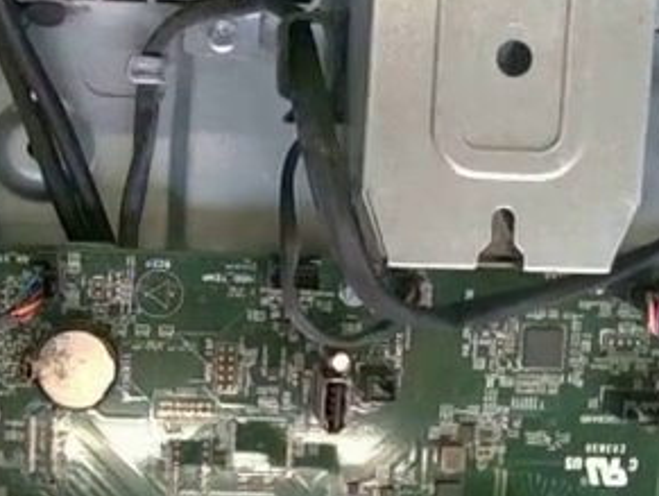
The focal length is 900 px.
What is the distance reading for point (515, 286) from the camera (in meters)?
0.24

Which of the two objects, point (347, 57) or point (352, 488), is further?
point (352, 488)

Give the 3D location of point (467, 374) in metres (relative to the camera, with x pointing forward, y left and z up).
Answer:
(0.247, -0.036, -0.034)

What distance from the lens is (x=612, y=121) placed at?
0.515 ft

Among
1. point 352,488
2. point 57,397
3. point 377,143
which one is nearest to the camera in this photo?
point 377,143

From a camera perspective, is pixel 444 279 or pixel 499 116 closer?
pixel 499 116

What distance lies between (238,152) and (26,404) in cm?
8.8

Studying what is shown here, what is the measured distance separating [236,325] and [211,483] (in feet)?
0.14

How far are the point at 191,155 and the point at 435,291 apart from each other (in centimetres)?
7.5

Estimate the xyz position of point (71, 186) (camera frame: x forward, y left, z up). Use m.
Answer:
(0.234, 0.069, 0.016)

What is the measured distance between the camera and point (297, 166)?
24.1 centimetres

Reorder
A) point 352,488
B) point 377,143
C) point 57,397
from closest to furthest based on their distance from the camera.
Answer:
point 377,143
point 57,397
point 352,488

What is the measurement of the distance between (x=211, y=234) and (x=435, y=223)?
0.10 m

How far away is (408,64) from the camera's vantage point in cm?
15.0

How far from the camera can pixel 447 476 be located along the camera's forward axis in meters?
0.25

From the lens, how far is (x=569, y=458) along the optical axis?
25.5 cm

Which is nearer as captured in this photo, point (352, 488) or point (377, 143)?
point (377, 143)

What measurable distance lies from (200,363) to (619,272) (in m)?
0.11

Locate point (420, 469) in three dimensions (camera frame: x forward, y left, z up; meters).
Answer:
(0.248, -0.024, -0.060)

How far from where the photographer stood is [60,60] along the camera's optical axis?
236mm

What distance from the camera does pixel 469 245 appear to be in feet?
0.51

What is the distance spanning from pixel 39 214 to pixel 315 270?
0.254ft

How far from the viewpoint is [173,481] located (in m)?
0.24
